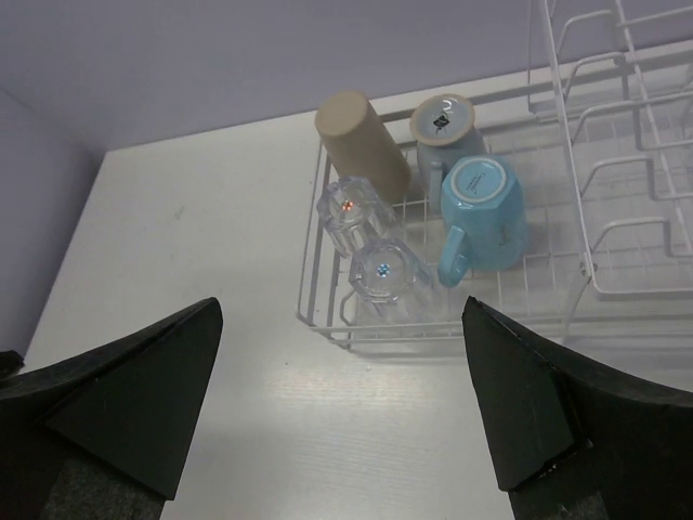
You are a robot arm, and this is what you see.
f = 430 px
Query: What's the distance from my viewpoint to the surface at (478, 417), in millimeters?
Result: Maybe 435mm.
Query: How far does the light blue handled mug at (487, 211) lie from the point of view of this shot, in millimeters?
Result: It's about 357mm away.
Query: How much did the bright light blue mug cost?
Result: I can't tell what the mug cost from the photo.
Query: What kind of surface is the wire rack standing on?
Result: The rack is standing on a flat white tabletop.
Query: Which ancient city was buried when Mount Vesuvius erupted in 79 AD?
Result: Pompeii was buried by the eruption, as was nearby Herculaneum.
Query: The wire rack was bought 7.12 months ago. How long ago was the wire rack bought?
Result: The wire rack was bought 7.12 months ago.
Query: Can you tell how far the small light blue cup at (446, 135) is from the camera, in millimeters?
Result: The camera is 426mm from the small light blue cup at (446, 135).
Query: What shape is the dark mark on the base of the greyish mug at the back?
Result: The dark mark on its base is shaped like a diamond.
